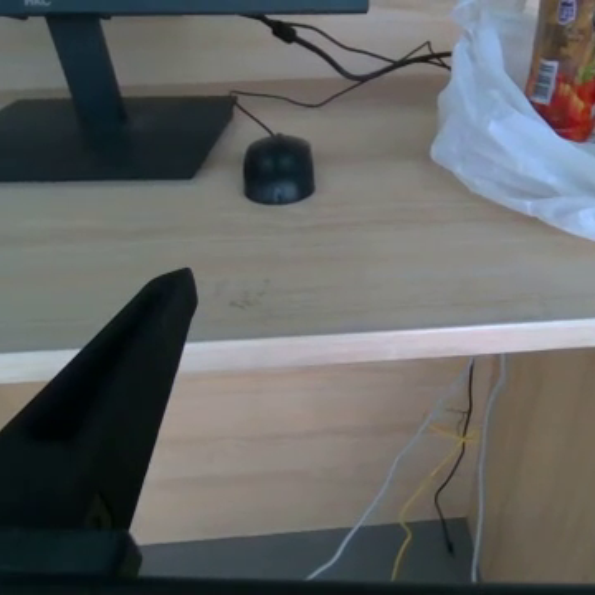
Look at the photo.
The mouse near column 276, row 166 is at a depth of 0.369 meters.
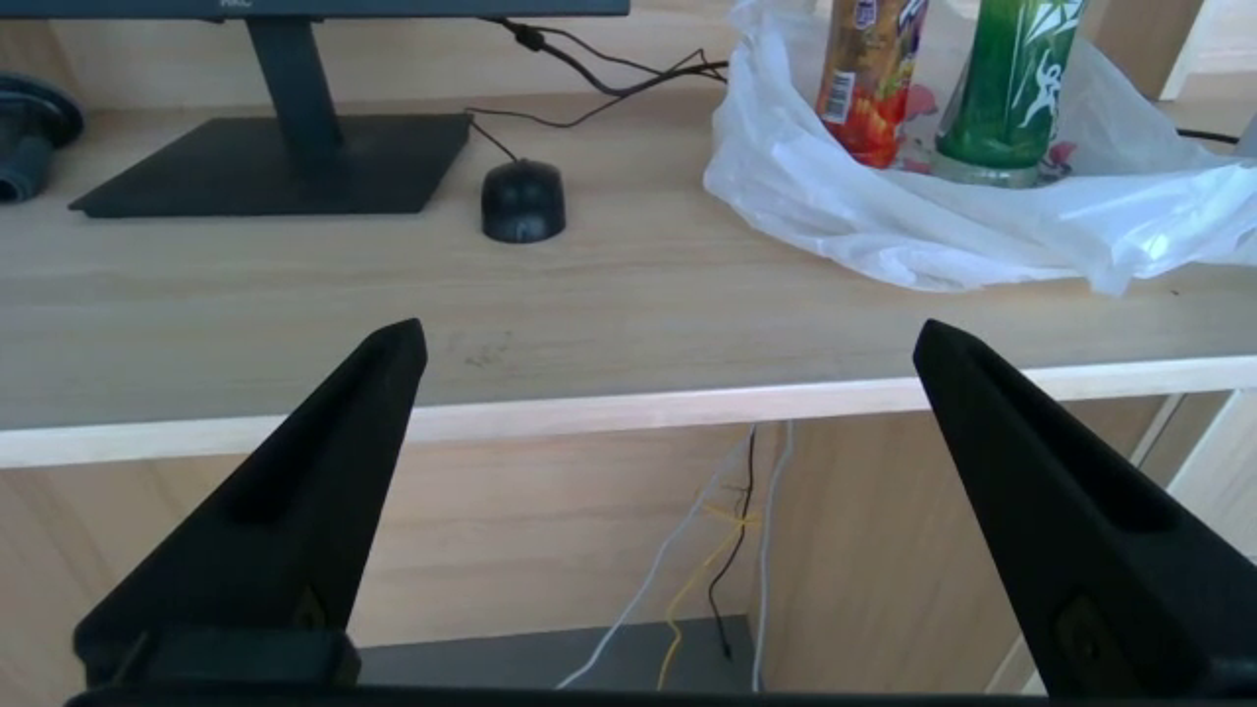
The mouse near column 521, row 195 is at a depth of 0.370 meters.
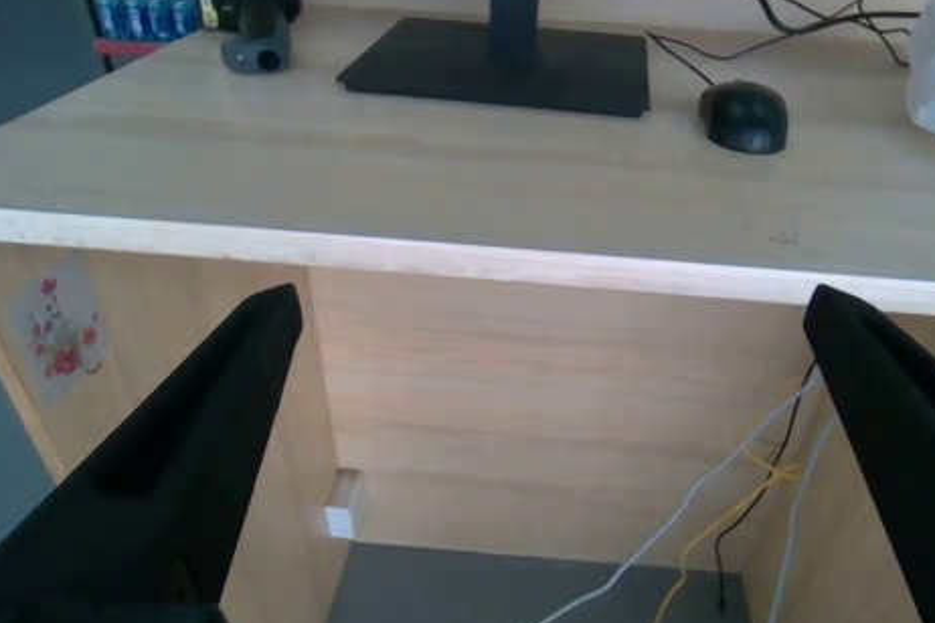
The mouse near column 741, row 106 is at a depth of 0.415 meters.
